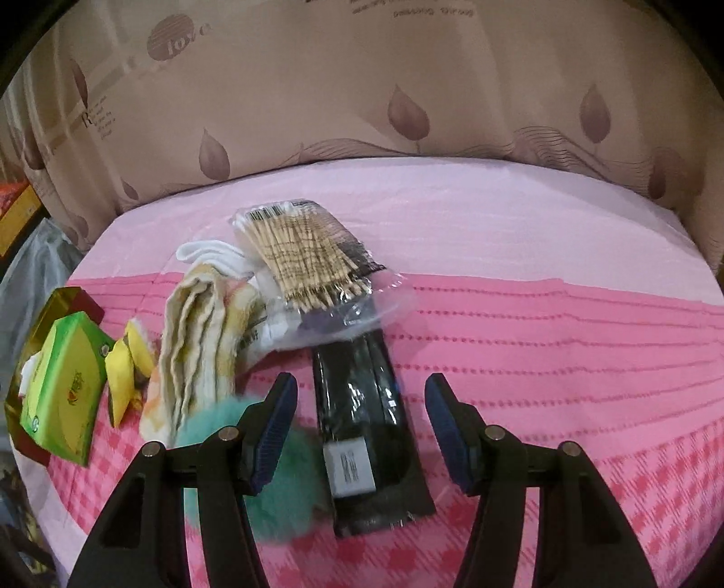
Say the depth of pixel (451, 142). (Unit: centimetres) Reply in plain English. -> Relative to the camera, pixel (451, 142) sits at a depth of 29.1 cm.
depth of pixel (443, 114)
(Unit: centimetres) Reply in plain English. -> The z-distance from the camera to pixel (443, 114) is 25.6 cm.
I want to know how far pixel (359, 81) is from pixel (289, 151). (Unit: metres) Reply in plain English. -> The vector from pixel (359, 81) to pixel (289, 151) has a length of 0.137 m.
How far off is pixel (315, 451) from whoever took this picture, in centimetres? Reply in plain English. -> Pixel (315, 451) appears at a camera distance of 11.4 cm.
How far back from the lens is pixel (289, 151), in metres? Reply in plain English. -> Looking through the camera, pixel (289, 151) is about 0.330 m away.
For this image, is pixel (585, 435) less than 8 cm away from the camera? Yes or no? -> No
